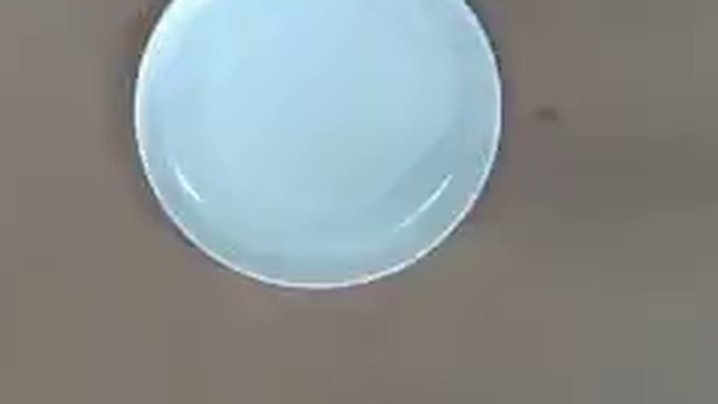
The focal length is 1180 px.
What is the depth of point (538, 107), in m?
0.608
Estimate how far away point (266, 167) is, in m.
0.609
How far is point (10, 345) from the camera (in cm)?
64.4
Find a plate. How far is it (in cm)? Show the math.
Position in the image: (315, 76)
Edges: (137, 110), (499, 110)
Apparent span = 499 - 137 = 362 px
Real span: about 18.3 cm
Distance from the camera = focal length * real span / apparent span = 1180 * 18.3 / 362 = 59.7 cm
